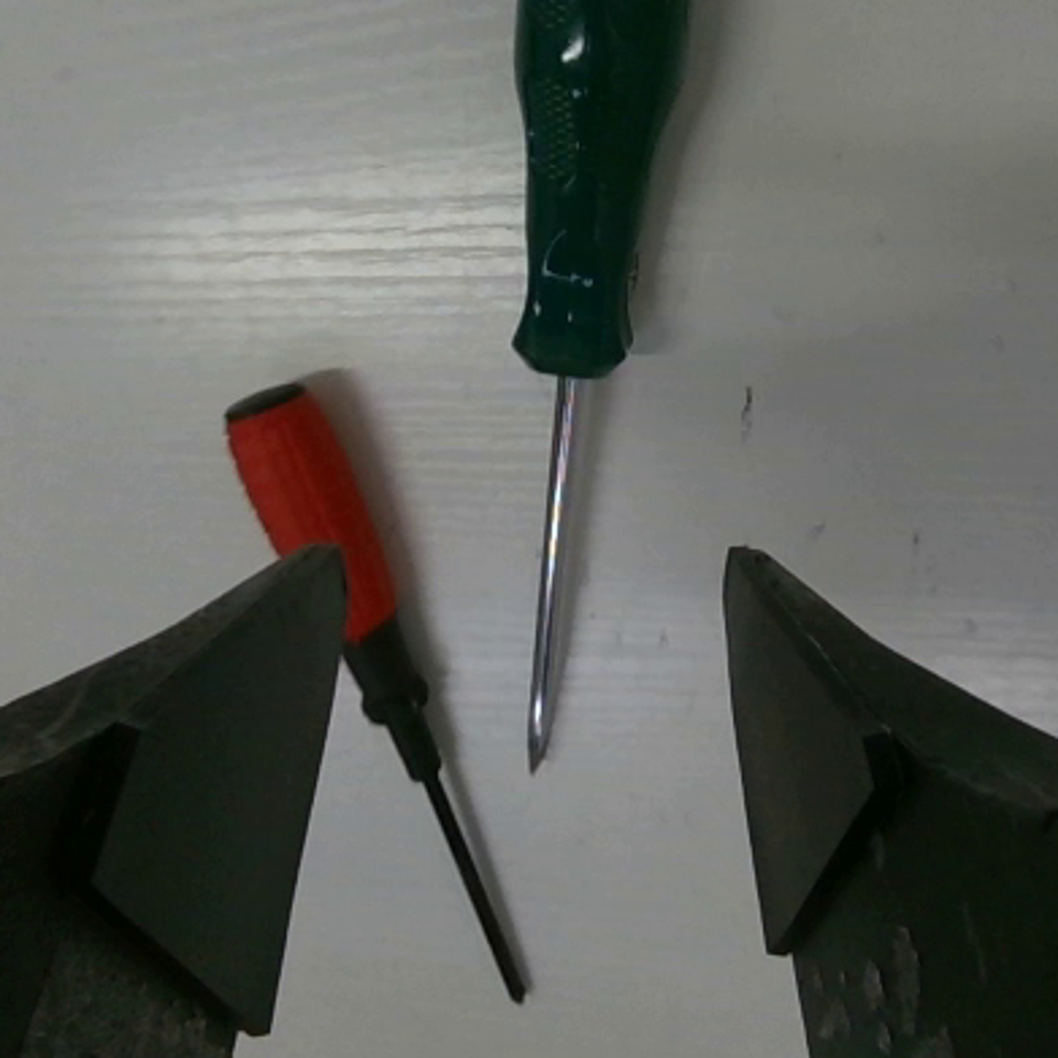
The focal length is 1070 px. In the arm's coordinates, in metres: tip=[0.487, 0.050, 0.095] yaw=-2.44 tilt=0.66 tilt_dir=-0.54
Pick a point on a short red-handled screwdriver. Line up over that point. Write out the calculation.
Short red-handled screwdriver: pixel (290, 461)
Going straight down, the gripper lands at: (637, 437)
Error right in the picture ≈ -0.071 m
Error up in the picture ≈ -0.005 m
Picture right, in the arm's axes = (cos(yaw), sin(yaw)) = (cos(-2.44), sin(-2.44)) = (-0.764, -0.645)
Picture up, in the arm's axes = (-sin(yaw), cos(yaw)) = (0.645, -0.764)
Move = error right × picture right + error up × picture up = -0.071 × (-0.764, -0.645) + (-0.005) × (0.645, -0.764) = (0.051, 0.050) m
Goal = tip + move = (0.487, 0.050) + (0.051, 0.050) = (0.538, 0.100) m
Distance to move = √(0.051² + 0.050²) = 0.071 m
Already lined up (within 0.02 m)? 0.071 ≥ 0.02, so no
